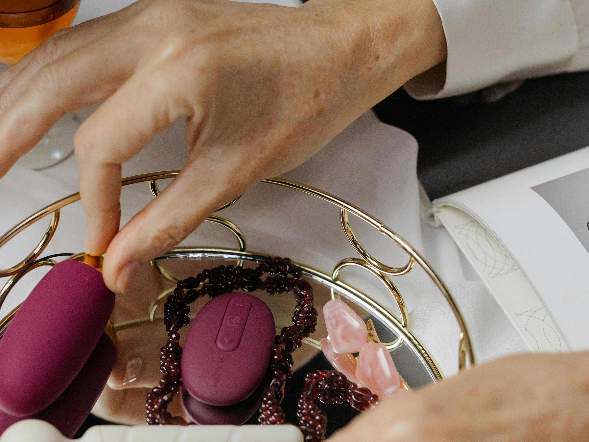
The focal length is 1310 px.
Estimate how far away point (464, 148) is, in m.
0.70
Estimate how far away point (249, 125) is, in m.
0.59
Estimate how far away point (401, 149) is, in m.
0.68
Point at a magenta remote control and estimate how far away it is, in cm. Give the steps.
Pixel: (228, 350)
Edges: (193, 415), (252, 294)
Apparent size = √((252 − 193)² + (415 − 294)²) = 135 px
Real size ≈ 5.8 cm
Depth = focal length × real size ÷ apparent size = 1310 × 5.8 ÷ 135 = 56.3 cm
